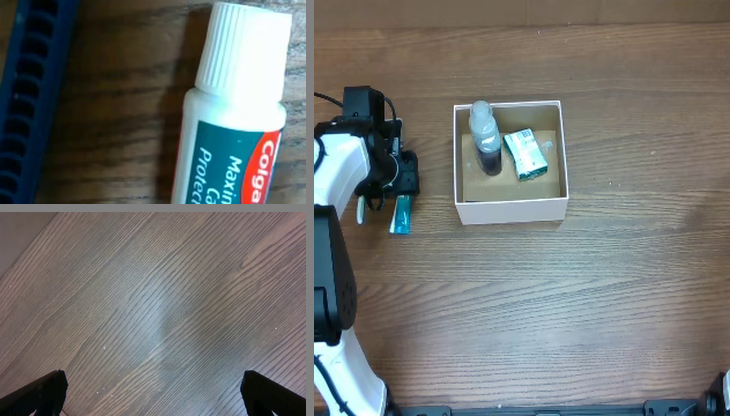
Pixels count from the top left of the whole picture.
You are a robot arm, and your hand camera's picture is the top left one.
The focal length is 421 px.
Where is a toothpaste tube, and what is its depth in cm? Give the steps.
Pixel: (226, 173)
Edges: (175, 176), (269, 191)
Apparent size = sqrt((269 - 175)**2 + (191 - 176)**2) = 95 px
Actual size ~ 2.0 cm
Depth = focal length * actual size / apparent size = 421 * 2.0 / 95 = 8.9 cm
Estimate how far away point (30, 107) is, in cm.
9.3
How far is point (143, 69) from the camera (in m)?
0.100
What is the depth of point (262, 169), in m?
0.087
